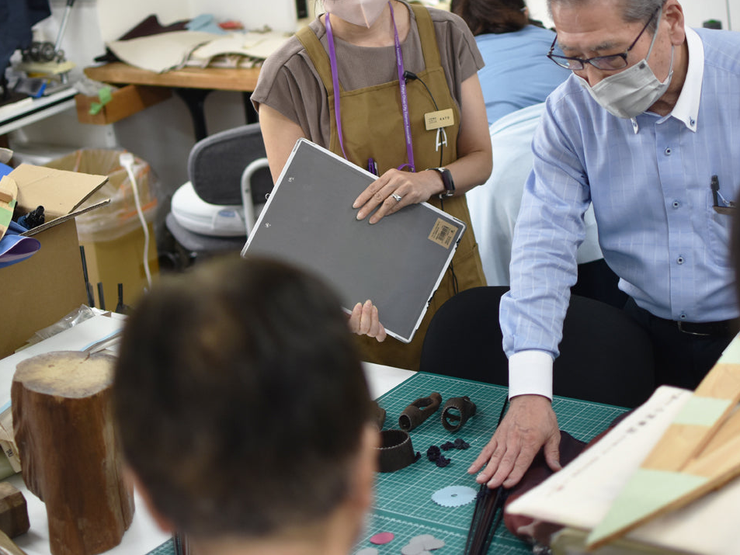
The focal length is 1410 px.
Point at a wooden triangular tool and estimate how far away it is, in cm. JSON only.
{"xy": [718, 435], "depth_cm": 159.1}
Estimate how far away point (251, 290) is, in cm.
131.7
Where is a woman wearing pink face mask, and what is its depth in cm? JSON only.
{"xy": [376, 88], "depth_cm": 233.4}
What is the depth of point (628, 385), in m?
2.103
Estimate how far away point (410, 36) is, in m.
2.382
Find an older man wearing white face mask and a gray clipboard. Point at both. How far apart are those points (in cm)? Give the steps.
Older man wearing white face mask: at (634, 175), depth ≈ 212.2 cm
Gray clipboard: at (351, 242), depth ≈ 221.6 cm
Difference in the image plane ≈ 44.4 cm
Depth difference = 221.6 - 212.2 = 9.4 cm
Distance = √(difference in the image plane² + depth difference²) = √(44.4² + 9.4²) = 45.4 cm
